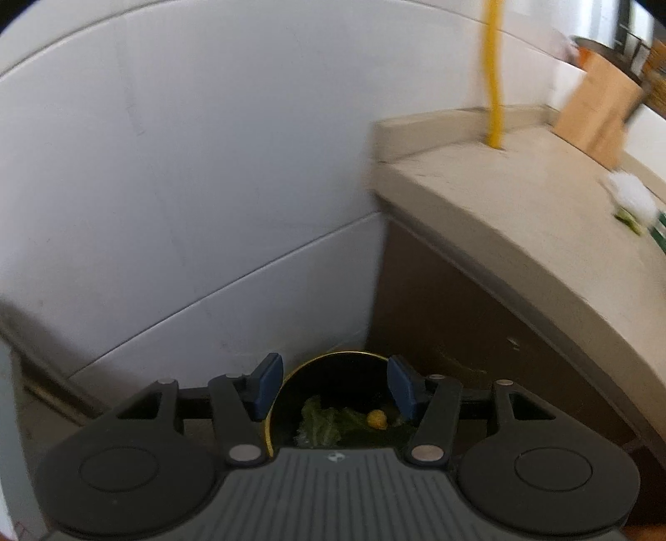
Prompt: Looking from the camera, how much further away is the spot at 401,334 than the spot at 555,305? (in centimetres) Answer in JSON.
Response: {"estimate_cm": 27.0}

Prompt: Give the depth of the spot at 104,117 relative to the camera. (in centimetres) Answer in JSON.
Response: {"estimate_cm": 12.8}

Prompt: What's the front-to-back distance from the spot at 520,210 to the spot at 347,356, relative to the camera? (in centimetres) Answer in JSON.
Response: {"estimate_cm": 20.6}

Prompt: quick check: the small yellow scrap near 377,418 or the spot at 573,212 closer to cam? Answer in JSON.
Response: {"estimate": "spot at 573,212"}

Prompt: What distance separates the spot at 262,205 from the camera? (in centimetres) Answer in JSON.
Response: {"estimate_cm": 25.4}

